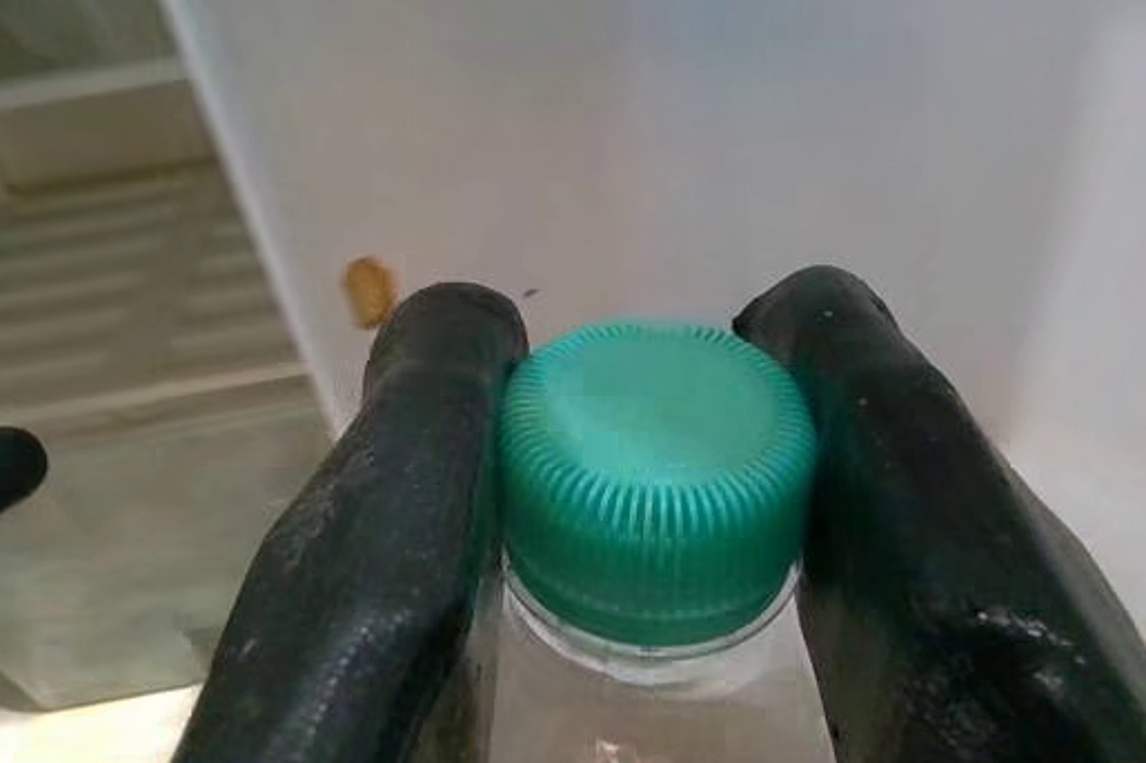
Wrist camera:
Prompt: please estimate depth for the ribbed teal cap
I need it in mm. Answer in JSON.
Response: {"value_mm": 74}

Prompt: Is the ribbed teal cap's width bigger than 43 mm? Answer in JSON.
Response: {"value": false}

